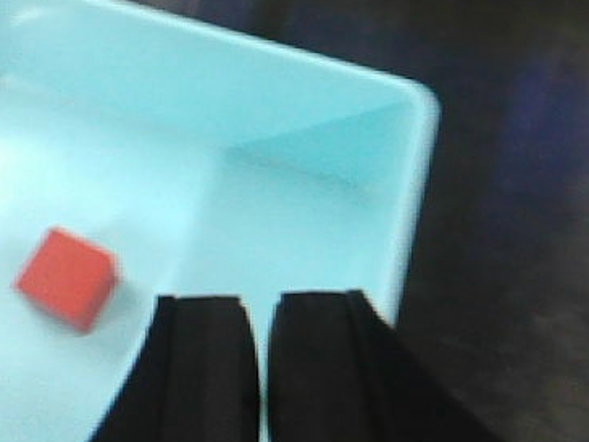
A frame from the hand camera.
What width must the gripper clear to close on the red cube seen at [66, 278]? The red cube seen at [66, 278]: about 4.2 centimetres.
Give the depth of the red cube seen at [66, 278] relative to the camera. About 38.6 centimetres from the camera.
